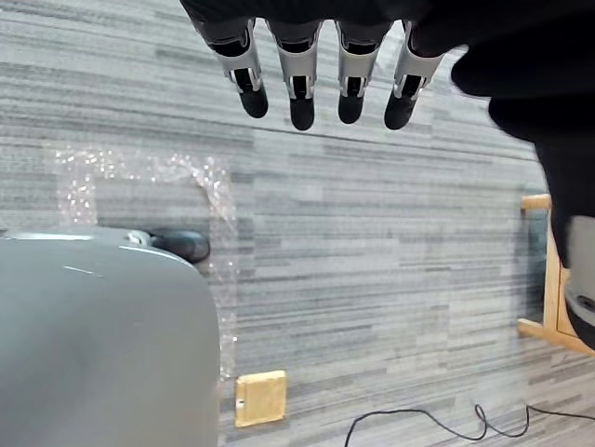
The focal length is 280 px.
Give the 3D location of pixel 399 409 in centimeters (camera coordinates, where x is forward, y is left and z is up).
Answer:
(73.6, -24.5, -46.5)

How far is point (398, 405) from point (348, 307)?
1.008 feet

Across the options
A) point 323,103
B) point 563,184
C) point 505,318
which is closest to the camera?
point 563,184

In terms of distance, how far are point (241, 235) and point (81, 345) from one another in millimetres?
396

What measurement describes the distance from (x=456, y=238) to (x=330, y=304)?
1.416 ft

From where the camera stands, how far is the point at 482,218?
33.81 inches

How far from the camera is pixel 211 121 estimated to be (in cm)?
56.4

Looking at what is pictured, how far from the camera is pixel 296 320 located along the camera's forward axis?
0.63 m

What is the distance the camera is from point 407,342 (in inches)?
29.34

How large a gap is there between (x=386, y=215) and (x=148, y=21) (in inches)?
25.31

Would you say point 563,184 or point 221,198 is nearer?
point 563,184

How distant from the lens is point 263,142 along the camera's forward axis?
603mm

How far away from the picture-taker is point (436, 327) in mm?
782

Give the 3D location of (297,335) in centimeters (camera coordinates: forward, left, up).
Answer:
(63.5, 1.9, -23.6)

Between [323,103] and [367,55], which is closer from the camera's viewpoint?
[367,55]

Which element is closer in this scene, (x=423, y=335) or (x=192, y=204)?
(x=192, y=204)

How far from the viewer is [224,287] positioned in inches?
22.53

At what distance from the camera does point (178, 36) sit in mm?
546

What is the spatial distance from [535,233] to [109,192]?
123.6 cm

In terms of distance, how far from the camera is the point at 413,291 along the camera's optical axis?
75.2 centimetres

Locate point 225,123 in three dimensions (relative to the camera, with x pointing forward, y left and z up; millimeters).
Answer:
(574, 163, 219)

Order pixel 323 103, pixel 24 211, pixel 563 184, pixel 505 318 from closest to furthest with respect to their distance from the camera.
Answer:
pixel 563 184
pixel 24 211
pixel 323 103
pixel 505 318

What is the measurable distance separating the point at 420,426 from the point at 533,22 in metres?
0.94
